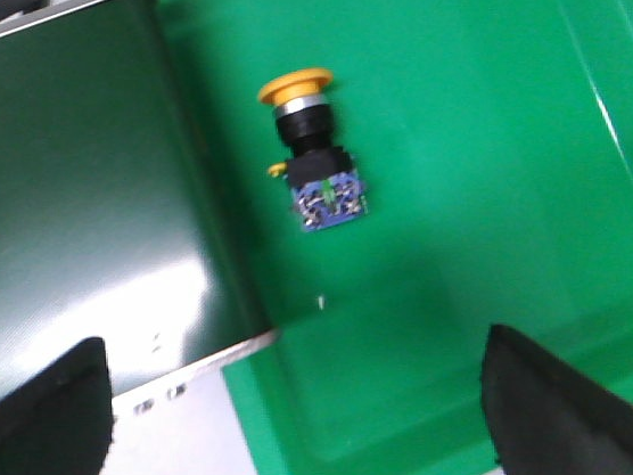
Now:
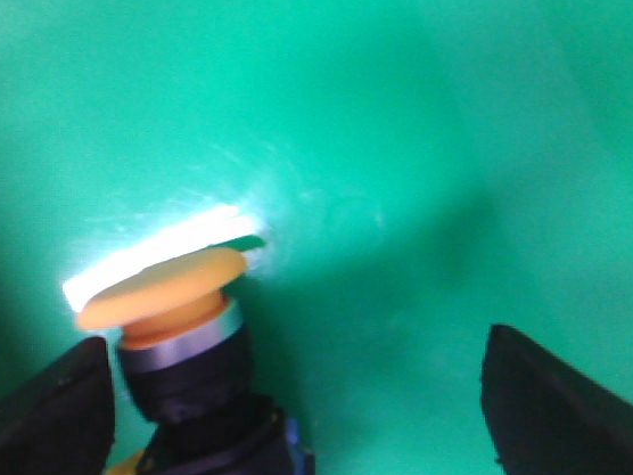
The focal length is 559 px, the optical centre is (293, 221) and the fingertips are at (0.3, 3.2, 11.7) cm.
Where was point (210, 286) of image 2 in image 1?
[313, 75]
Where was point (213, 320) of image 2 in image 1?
[314, 96]
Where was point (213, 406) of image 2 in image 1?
[315, 132]
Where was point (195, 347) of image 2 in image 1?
[306, 104]
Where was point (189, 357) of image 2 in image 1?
[304, 108]
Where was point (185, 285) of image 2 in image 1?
[302, 73]
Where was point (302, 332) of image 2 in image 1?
[355, 128]
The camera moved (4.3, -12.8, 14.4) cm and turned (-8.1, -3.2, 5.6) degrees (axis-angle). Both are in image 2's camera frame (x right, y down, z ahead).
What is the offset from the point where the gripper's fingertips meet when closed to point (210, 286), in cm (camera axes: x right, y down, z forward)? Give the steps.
In image 1: (313, 75)
Lens distortion: small
Without the rotation = (313, 75) rotated by (8.1, 3.2, -5.6) degrees = (327, -17)
Shift in y = -17 - 286 = -303 px
Pixels from centre = -17 - 221 = -238 px
Depth = (focal length * move down - pixels from centre * move ahead) / shift = (559 * (-12.8) - (-238) * 14.4) / (-303) = (-7155.2 - (-3427.2)) / (-303) = -3728 / (-303) = 12.3 cm
Right of the camera = (x - centre x) * depth / focal length = (210 - 293) * 12.3 / 559 = -1.8 cm
Down from the camera = (y - centre y) * depth / focal length = (286 - 221) * 12.3 / 559 = 1.4 cm
From the fingertips = (right, down, depth) - fingertips = (-1.8, 1.4, 12.3) - (0.3, 3.2, 11.7) = (-2.1, -1.8, 0.6) cm
Is that point where the fingertips would close? maybe
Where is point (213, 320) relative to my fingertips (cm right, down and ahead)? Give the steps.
In image 1: (314, 96)
Lens distortion: small
Without the rotation = (314, 96) rotated by (8.1, 3.2, -5.6) degrees = (330, 6)
Shift in y = 6 - 320 = -314 px
Pixels from centre = 6 - 221 = -215 px
Depth = (focal length * move down - pixels from centre * move ahead) / shift = (559 * (-12.8) - (-215) * 14.4) / (-314) = (-7155.2 - (-3096)) / (-314) = -4059.2 / (-314) = 12.9 cm
Right of the camera = (x - centre x) * depth / focal length = (213 - 293) * 12.9 / 559 = -1.8 cm
Down from the camera = (y - centre y) * depth / focal length = (320 - 221) * 12.9 / 559 = 2.3 cm
From the fingertips = (right, down, depth) - fingertips = (-1.8, 2.3, 12.9) - (0.3, 3.2, 11.7) = (-2.1, -0.9, 1.2) cm
Is that point where the fingertips would close? maybe
